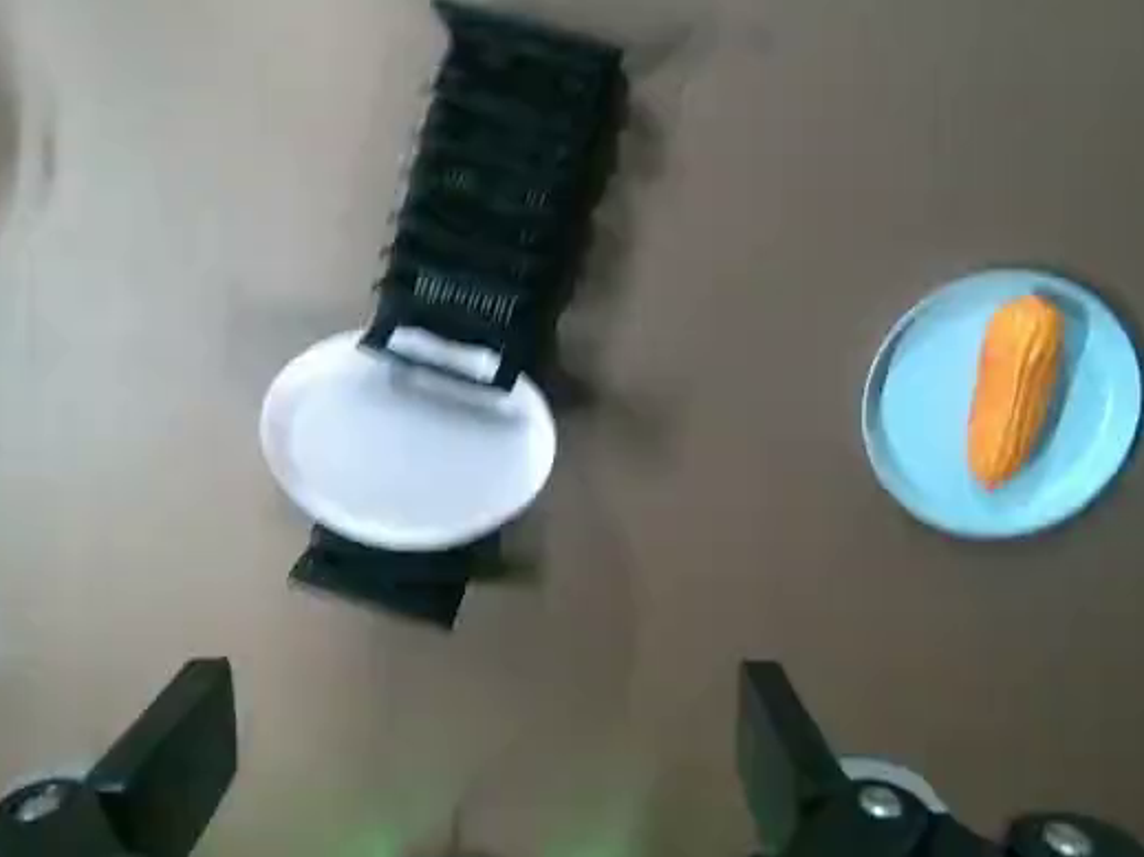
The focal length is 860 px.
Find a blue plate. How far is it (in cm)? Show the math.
Location: (920, 386)
Endpoints: (862, 405), (1140, 405)
Size in the image = 1140 − 862 = 278 px
True size ≈ 18.5 cm
Distance = focal length × true size / size in the image = 860 × 18.5 / 278 = 57.2 cm
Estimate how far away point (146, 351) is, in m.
0.64
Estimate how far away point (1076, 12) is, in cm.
54.4
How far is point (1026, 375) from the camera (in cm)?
55.2
